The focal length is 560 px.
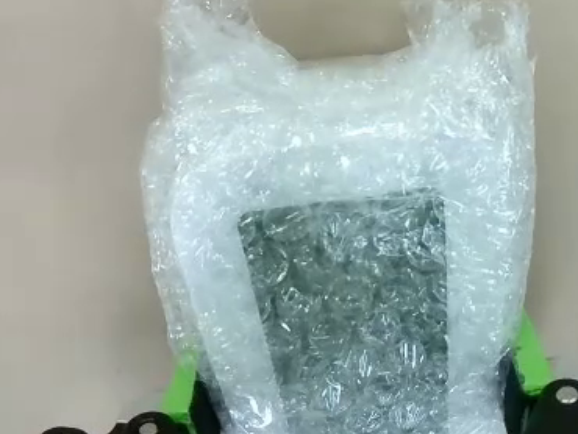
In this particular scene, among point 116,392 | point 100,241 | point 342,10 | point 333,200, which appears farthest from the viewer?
point 116,392

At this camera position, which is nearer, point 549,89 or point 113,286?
point 549,89

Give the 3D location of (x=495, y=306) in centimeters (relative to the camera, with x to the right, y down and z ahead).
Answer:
(4.4, 2.0, 11.5)

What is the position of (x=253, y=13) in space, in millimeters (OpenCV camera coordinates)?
(-10, -53, 139)

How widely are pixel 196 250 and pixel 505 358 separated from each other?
0.241 feet

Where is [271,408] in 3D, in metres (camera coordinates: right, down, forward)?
(-0.005, 0.045, 0.126)

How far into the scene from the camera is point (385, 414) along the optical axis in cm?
12.6

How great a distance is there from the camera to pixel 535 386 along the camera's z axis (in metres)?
0.107

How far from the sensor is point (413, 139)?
102 millimetres

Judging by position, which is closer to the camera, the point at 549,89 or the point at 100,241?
the point at 549,89

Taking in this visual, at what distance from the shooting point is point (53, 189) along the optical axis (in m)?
0.164

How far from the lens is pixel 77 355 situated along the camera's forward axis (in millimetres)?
193

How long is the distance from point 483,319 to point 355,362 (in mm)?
30

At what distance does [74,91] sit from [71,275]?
62mm

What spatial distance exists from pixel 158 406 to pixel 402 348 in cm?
12.1

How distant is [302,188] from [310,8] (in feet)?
0.193

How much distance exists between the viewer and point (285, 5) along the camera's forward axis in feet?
0.457

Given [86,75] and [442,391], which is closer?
[442,391]

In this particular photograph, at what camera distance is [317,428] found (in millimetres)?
128

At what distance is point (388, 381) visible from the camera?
12.2 cm

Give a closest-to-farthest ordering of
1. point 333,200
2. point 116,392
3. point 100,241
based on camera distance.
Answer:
1. point 333,200
2. point 100,241
3. point 116,392

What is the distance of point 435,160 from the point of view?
10.3cm
